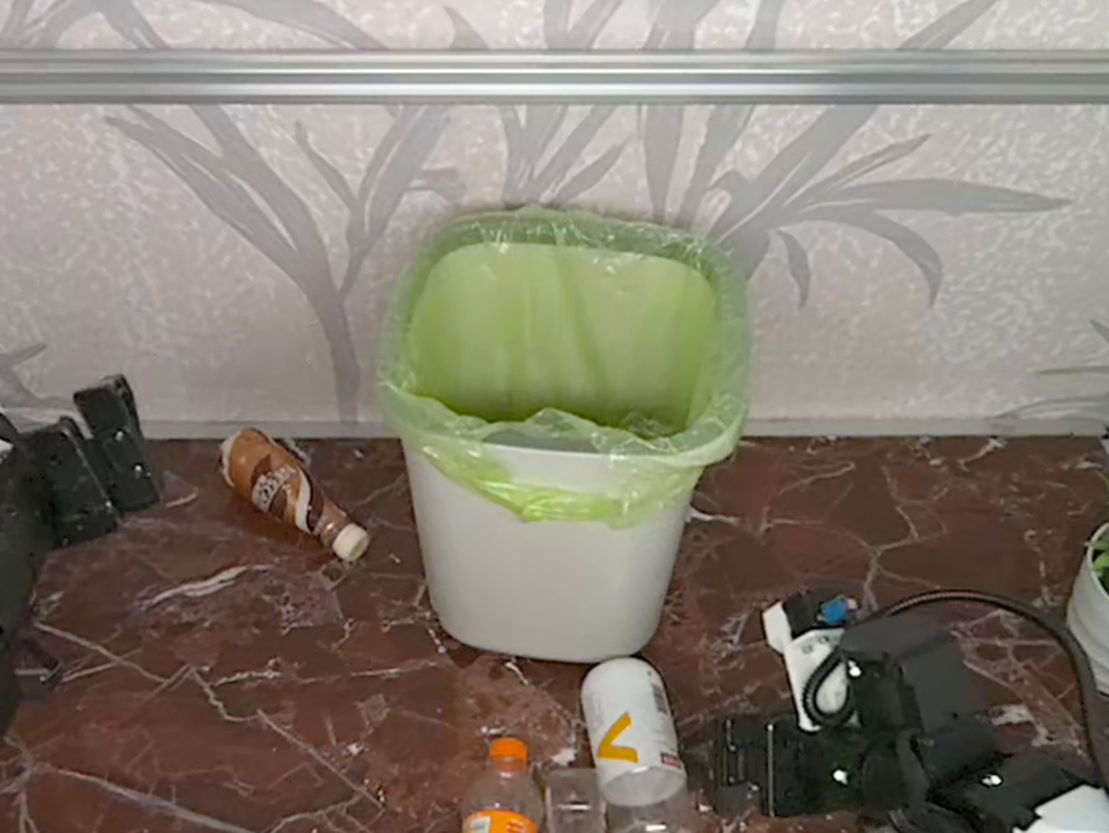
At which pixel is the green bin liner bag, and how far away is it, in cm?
(580, 368), 106.3 cm
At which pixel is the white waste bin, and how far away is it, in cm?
(504, 577), 97.5 cm
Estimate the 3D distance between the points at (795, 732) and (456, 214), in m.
0.568
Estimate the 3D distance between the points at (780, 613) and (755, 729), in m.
0.085
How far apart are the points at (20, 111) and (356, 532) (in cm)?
45.3
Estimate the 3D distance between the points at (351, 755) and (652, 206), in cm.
55.3
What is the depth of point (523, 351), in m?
1.056
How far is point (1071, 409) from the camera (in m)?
1.276
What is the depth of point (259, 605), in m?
1.104
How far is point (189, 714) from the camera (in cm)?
104.0
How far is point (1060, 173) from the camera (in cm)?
107.3
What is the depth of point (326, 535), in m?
1.123
